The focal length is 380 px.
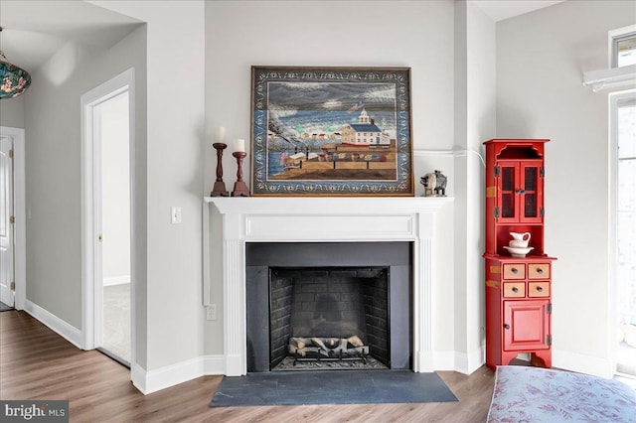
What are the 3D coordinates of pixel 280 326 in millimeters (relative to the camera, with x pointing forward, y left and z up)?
(2908, 285, -877)

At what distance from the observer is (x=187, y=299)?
2.70 meters

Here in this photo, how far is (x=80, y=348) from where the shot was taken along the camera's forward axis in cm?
330

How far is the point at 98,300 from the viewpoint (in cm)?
329

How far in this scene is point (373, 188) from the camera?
111 inches

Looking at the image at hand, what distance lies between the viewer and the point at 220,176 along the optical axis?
2.66m

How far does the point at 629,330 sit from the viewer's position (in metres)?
2.80

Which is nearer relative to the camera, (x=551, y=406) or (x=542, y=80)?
(x=551, y=406)

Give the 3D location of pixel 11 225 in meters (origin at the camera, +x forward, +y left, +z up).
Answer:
(4.51, 3.63, -0.17)

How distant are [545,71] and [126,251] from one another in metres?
5.69

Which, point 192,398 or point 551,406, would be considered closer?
point 551,406

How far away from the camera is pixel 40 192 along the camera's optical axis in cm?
409

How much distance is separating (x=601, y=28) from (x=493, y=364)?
2.58 meters

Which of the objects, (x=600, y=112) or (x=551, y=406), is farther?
(x=600, y=112)

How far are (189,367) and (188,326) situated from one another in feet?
0.96

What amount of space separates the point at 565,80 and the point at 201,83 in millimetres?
2730

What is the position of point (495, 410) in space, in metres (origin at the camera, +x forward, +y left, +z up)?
(1.50, -0.70, -0.78)

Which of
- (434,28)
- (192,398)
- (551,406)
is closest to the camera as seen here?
(551,406)

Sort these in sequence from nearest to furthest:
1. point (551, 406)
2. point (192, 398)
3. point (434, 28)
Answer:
1. point (551, 406)
2. point (192, 398)
3. point (434, 28)

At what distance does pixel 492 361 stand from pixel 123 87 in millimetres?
3387

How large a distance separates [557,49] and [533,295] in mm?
1877

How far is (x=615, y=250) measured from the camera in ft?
9.10

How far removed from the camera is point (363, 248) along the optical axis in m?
2.82
